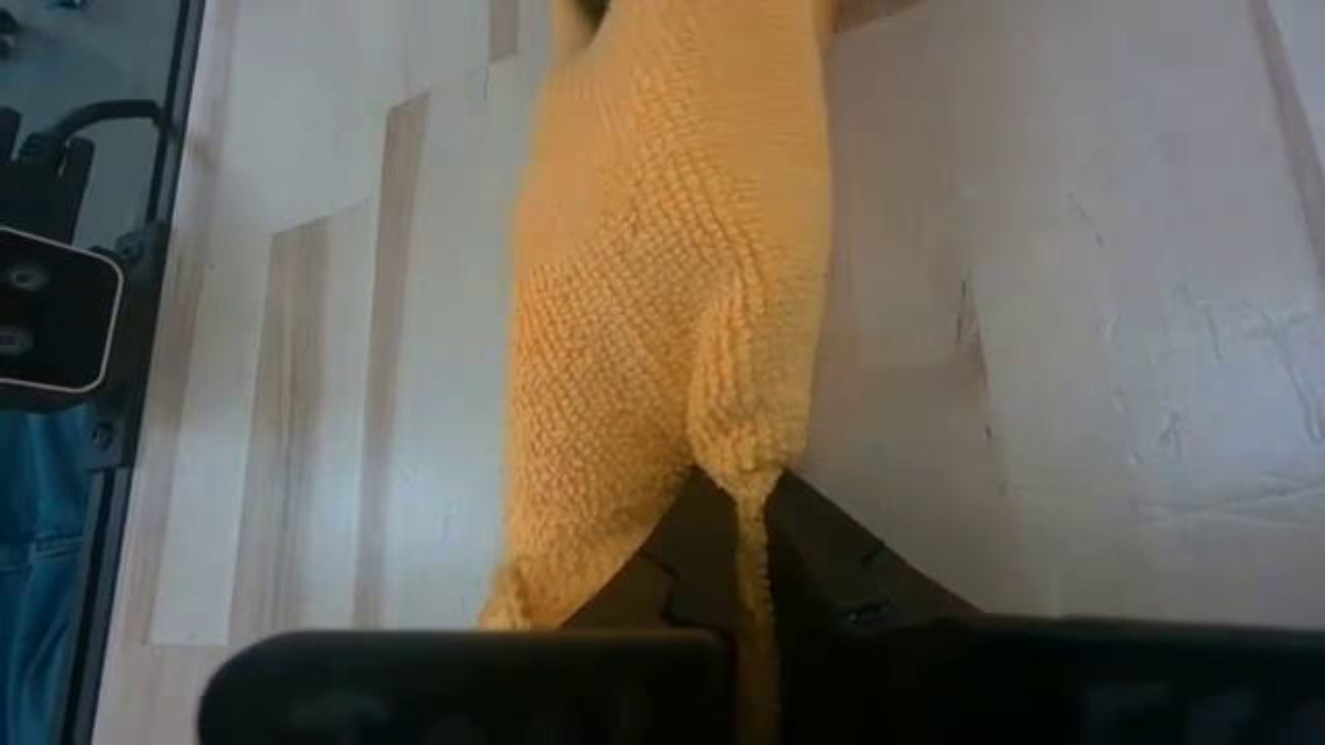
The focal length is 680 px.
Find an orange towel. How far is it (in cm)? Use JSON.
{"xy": [673, 216], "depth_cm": 10.0}
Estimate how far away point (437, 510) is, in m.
0.140
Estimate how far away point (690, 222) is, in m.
0.100
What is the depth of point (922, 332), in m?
0.102
